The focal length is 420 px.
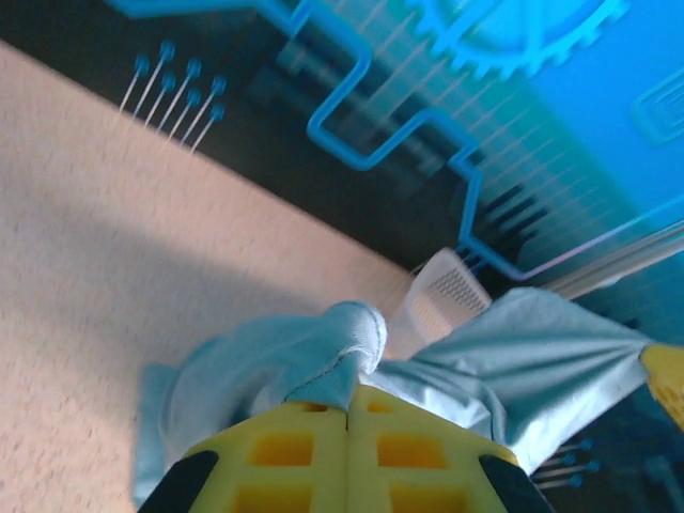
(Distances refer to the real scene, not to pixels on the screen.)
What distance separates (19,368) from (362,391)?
16.42 inches

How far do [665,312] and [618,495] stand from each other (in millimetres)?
331

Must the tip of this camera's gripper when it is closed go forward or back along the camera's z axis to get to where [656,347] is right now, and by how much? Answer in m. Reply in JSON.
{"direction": "forward", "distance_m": 0.189}

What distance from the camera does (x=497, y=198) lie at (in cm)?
73.3

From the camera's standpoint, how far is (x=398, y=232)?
0.799m

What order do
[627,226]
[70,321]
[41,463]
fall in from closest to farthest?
1. [41,463]
2. [70,321]
3. [627,226]

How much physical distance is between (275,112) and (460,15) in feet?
0.902

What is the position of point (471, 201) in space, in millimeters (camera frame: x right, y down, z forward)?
(231, -97, 738)

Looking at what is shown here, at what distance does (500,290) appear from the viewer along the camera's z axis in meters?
0.943

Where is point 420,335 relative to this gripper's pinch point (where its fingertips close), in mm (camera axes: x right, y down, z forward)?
(143, 111, 673)

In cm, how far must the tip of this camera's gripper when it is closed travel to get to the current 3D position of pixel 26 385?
40.4

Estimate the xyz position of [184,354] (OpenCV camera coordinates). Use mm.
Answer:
(-182, 114, 479)

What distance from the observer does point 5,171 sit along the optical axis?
0.448 meters

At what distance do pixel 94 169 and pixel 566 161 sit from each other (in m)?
0.696

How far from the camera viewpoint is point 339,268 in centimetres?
74.8

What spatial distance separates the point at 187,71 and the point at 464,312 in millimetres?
669

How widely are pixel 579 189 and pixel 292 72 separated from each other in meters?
0.520

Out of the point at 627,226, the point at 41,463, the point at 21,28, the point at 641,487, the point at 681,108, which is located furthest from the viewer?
the point at 627,226

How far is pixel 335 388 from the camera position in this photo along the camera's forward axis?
3.28 inches

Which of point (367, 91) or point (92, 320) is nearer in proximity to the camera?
point (92, 320)

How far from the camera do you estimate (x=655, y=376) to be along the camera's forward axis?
275mm

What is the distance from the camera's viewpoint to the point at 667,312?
2.465 feet

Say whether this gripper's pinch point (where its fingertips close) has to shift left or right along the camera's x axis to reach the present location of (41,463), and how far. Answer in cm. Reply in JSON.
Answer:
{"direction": "left", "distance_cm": 25.6}

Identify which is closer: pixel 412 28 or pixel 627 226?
pixel 412 28

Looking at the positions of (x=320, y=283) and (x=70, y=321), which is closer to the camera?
(x=70, y=321)

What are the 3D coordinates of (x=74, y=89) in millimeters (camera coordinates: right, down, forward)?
(-363, -226, 559)

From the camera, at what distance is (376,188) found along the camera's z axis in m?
0.715
